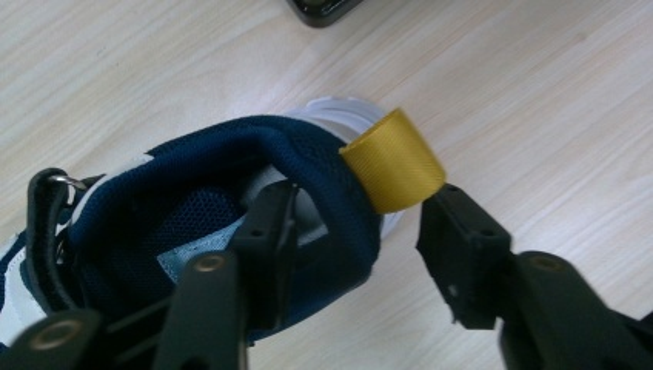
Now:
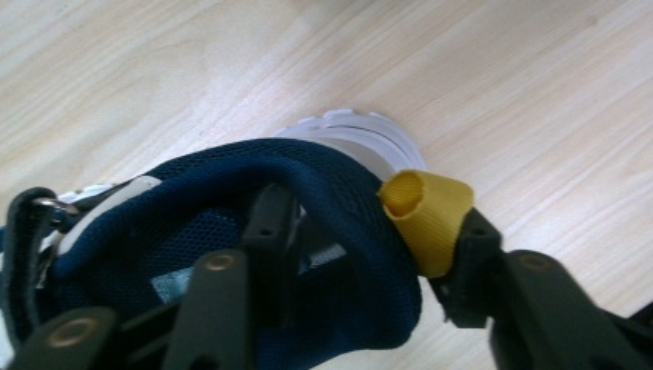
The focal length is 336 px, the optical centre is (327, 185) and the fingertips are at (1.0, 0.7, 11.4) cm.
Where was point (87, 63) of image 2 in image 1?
[122, 96]
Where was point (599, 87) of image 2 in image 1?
[593, 97]
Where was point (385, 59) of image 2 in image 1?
[388, 80]
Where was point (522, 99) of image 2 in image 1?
[519, 112]
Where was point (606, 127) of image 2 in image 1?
[602, 135]
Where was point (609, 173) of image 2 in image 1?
[608, 179]
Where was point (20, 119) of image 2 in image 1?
[65, 146]
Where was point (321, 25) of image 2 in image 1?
[327, 53]
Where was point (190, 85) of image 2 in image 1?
[211, 111]
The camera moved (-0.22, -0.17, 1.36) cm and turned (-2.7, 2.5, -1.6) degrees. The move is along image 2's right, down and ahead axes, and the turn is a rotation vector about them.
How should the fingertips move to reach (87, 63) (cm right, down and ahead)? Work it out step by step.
Same point in image 1: (122, 96)
Lens distortion: small, but the point shifts too little to triangulate reliably
Depth by eye ~ 16.1 cm
Right of the camera ~ -11.7 cm
Down from the camera ~ -5.9 cm
From the fingertips = (right, down, depth) - fingertips = (-11.7, -5.9, 16.1) - (1.0, 0.7, 11.4) = (-12.7, -6.6, 4.7) cm
Would closing now pinch that exact spot? no
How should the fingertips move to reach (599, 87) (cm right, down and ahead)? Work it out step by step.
Same point in image 1: (593, 97)
Lens distortion: small
Corrected for the turn = (593, 97) rotated by (2.7, -2.5, 1.6) degrees = (576, 90)
Shift in x = 576 - 599 = -23 px
Pixels from centre = 576 - 327 = 249 px
Depth = (focal length * move right - pixels from centre * move ahead) / shift = (336 * (-0.22) - 249 * 1.36) / (-23) = (-73.92 - 338.64) / (-23) = -412.56 / (-23) = 17.9 cm
Right of the camera ~ 14.7 cm
Down from the camera ~ -5.3 cm
From the fingertips = (right, down, depth) - fingertips = (14.7, -5.3, 17.9) - (1.0, 0.7, 11.4) = (13.7, -6.0, 6.5) cm
Would closing now pinch that exact spot? no
